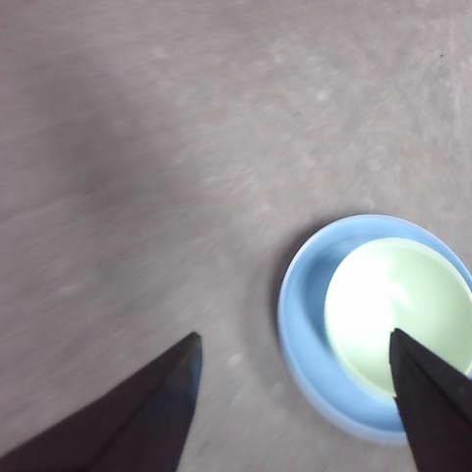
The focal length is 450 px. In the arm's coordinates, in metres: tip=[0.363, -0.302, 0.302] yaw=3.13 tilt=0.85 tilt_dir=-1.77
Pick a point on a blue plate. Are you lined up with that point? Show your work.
Blue plate: pixel (300, 306)
Going straight down, the gripper lands at: (229, 426)
Error right in the picture: about 0.056 m
Error up in the picture: about 0.099 m
Picture right, in the arm's axes = (cos(yaw), sin(yaw)) = (cos(3.13), sin(3.13)) = (-1.000, 0.012)
Picture up, in the arm's axes = (-sin(yaw), cos(yaw)) = (-0.012, -1.000)
Move = error right * picture right + error up * picture up = 0.056 * (-1.000, 0.012) + 0.099 * (-0.012, -1.000) = (-0.057, -0.098) m
Goal = tip + move = (0.363, -0.302) + (-0.057, -0.098) = (0.306, -0.400) m
Length of the move = sqrt((-0.057)^2 + (-0.098)^2) = 0.113 m
Lined up (within 0.02 m)? 0.113 >= 0.02, so no
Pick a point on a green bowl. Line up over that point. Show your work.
Green bowl: pixel (403, 315)
Going straight down, the gripper lands at: (229, 426)
Error right in the picture: about 0.160 m
Error up in the picture: about 0.100 m
Picture right, in the arm's axes = (cos(yaw), sin(yaw)) = (cos(3.13), sin(3.13)) = (-1.000, 0.012)
Picture up, in the arm's axes = (-sin(yaw), cos(yaw)) = (-0.012, -1.000)
Move = error right * picture right + error up * picture up = 0.160 * (-1.000, 0.012) + 0.100 * (-0.012, -1.000) = (-0.161, -0.098) m
Goal = tip + move = (0.363, -0.302) + (-0.161, -0.098) = (0.202, -0.400) m
Length of the move = sqrt((-0.161)^2 + (-0.098)^2) = 0.188 m
Lined up before moving (within 0.02 m)? 0.188 >= 0.02, so no
